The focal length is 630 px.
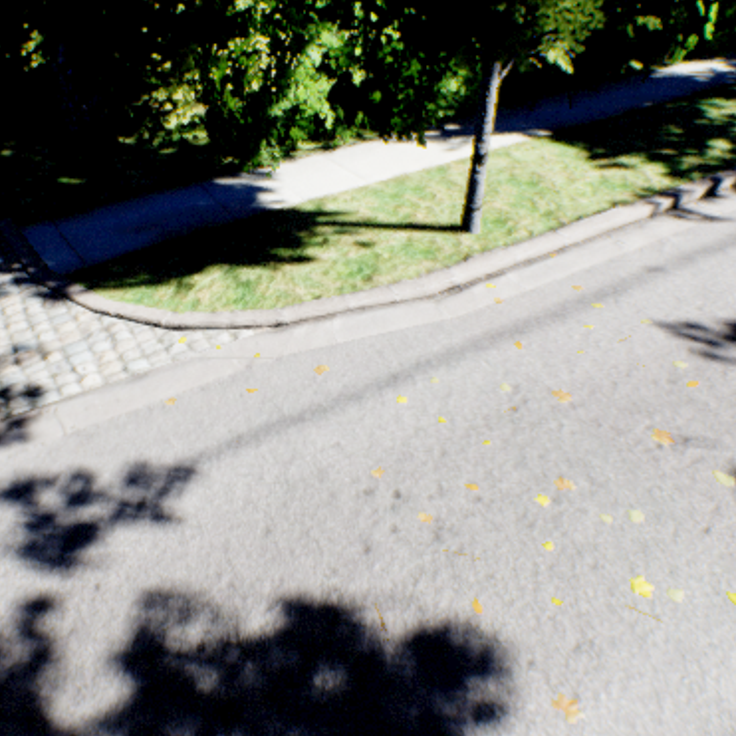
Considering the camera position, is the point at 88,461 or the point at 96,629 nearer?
the point at 96,629

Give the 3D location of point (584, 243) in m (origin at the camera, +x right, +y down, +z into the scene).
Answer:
(2.05, -1.24, 6.49)

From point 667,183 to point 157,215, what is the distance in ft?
18.2

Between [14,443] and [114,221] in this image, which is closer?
[14,443]

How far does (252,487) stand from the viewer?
3.88m

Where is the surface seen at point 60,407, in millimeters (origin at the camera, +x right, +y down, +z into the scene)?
(-2207, 283, 4296)

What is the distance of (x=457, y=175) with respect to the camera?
7.45 m

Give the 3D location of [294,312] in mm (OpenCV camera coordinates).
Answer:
(-627, -468, 5192)

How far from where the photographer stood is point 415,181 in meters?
7.30

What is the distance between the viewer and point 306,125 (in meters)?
7.48

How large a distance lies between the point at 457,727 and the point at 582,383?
263cm

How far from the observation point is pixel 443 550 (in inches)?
143

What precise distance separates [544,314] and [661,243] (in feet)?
6.06

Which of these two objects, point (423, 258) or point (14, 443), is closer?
point (14, 443)

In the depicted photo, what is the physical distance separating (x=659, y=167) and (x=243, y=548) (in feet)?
21.7

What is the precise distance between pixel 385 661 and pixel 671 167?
6726 mm

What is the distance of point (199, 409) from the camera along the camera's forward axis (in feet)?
14.3

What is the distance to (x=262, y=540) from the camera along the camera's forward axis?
11.8 feet

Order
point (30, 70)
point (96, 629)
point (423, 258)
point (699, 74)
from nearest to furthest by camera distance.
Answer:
point (96, 629)
point (423, 258)
point (30, 70)
point (699, 74)

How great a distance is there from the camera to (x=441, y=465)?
411 centimetres

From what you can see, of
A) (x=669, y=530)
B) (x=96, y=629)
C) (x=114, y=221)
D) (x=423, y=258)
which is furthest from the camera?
(x=114, y=221)

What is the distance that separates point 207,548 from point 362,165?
5.48 m

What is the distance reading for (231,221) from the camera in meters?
6.45
